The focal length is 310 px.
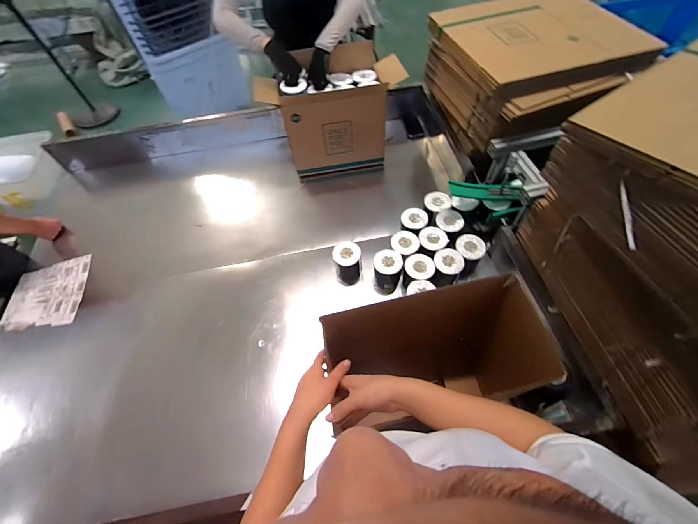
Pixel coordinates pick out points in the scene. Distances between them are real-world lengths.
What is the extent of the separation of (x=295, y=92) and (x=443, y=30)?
0.55 m

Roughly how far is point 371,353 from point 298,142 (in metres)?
0.86

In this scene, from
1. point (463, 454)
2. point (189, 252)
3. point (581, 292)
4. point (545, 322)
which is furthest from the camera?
point (189, 252)

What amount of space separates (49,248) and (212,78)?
1.63 m

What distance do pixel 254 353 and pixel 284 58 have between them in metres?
1.00

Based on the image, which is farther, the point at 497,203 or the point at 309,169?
the point at 309,169

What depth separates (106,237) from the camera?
4.517ft

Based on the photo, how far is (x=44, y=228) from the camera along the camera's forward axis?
46.49 inches

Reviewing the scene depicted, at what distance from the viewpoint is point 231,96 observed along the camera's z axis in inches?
94.79

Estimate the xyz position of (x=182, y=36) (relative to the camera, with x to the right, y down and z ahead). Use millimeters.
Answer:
(-1123, -1522, 2105)

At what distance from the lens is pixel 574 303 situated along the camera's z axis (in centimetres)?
84.5

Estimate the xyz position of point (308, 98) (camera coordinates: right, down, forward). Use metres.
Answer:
(-0.142, -0.570, 1.089)

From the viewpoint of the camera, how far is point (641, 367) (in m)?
0.69

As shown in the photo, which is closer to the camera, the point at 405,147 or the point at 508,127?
the point at 508,127

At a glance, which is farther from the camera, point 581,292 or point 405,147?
point 405,147

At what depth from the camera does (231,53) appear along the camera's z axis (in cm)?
218.4

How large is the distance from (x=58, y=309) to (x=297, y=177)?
100.3 cm

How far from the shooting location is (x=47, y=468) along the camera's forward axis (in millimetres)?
877

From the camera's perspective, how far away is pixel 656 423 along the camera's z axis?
696mm

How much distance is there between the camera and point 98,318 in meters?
1.11

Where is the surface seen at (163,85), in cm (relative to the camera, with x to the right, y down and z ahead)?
(-131.2, -124.6, 220.2)

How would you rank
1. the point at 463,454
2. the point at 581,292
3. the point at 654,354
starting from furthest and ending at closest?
the point at 581,292 > the point at 654,354 > the point at 463,454

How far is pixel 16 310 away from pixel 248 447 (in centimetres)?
97.4
